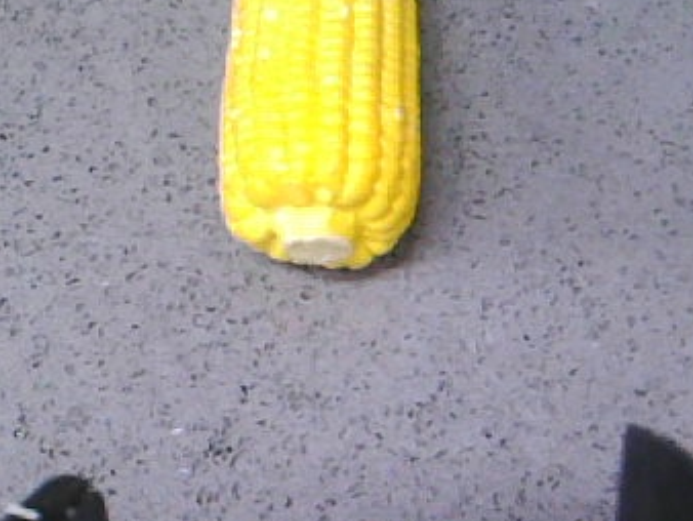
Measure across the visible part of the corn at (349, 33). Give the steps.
True span ≈ 5.0 cm
Endpoints: (230, 33), (419, 33)
Span in pixels = 419 − 230 = 189 px
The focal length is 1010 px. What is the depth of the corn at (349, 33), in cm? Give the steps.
Distance = focal length × true span / span in pixels = 1010 × 5.0 / 189 = 26.7 cm
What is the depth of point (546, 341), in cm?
26.0
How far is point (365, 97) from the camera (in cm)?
24.5
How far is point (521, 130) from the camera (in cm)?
29.2
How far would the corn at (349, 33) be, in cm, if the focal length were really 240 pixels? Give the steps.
Distance = focal length × true span / span in pixels = 240 × 5.0 / 189 = 6.3 cm
